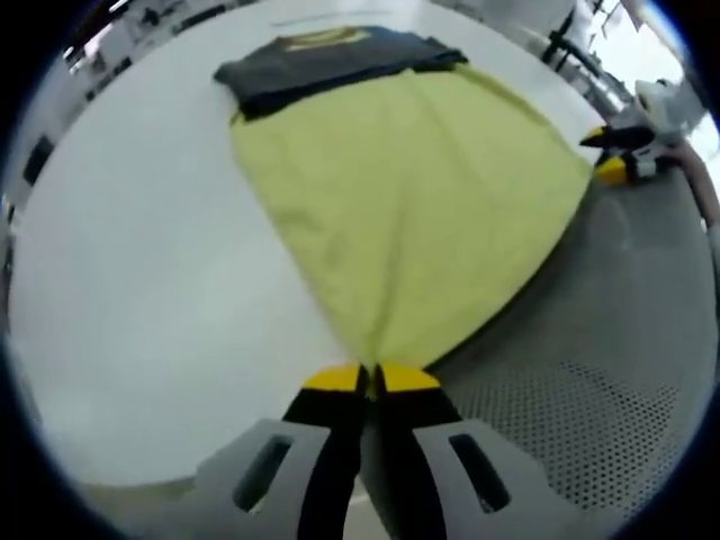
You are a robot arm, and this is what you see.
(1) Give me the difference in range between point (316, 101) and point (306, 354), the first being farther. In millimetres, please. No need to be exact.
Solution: About 57 mm.
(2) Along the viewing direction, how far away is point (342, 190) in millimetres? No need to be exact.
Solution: About 148 mm.
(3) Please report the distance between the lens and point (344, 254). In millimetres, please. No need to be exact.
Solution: About 136 mm.
